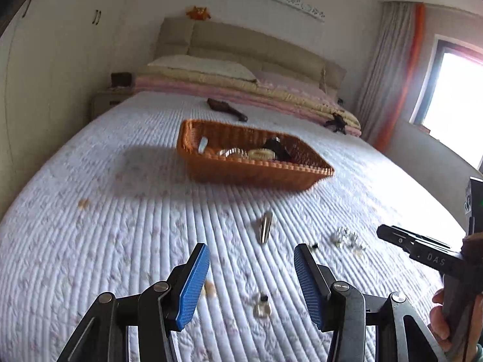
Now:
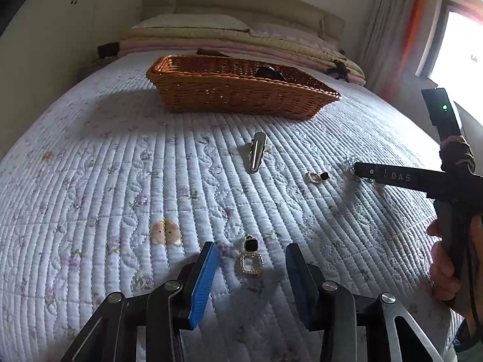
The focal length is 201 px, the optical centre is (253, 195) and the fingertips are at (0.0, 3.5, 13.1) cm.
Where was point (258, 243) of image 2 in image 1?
[268, 297]
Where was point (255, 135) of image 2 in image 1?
[265, 213]
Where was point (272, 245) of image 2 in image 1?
[276, 298]
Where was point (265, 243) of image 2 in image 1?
[272, 297]
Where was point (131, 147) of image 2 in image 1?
[166, 214]
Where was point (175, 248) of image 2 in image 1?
[213, 299]
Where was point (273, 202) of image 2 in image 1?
[277, 268]
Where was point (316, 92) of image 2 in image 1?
[314, 172]
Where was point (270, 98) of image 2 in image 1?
[275, 176]
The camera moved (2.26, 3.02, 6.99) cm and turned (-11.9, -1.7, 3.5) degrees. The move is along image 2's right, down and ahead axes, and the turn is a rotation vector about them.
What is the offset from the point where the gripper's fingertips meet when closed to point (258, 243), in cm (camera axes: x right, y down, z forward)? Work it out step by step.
In image 1: (268, 297)
Lens distortion: too large to triangulate
Depth by eye: about 13.7 cm
Right of the camera = (x - centre x) * depth / focal length = (258 - 253) * 13.7 / 201 = 0.3 cm
Down from the camera = (y - centre y) * depth / focal length = (243 - 195) * 13.7 / 201 = 3.3 cm
From the fingertips = (right, down, depth) - fingertips = (0.3, 3.3, 13.7) - (0.0, 3.5, 13.1) = (0.3, -0.2, 0.6) cm
If I closed now, would that point be between the fingertips? maybe
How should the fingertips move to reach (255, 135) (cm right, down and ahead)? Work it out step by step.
In image 1: (265, 213)
Lens distortion: too large to triangulate
Depth by eye: about 21.3 cm
Right of the camera: about 0.3 cm
Down from the camera: about -6.5 cm
From the fingertips = (right, down, depth) - fingertips = (0.3, -6.5, 21.3) - (0.0, 3.5, 13.1) = (0.3, -10.0, 8.2) cm
If I closed now, would that point be between the fingertips? no
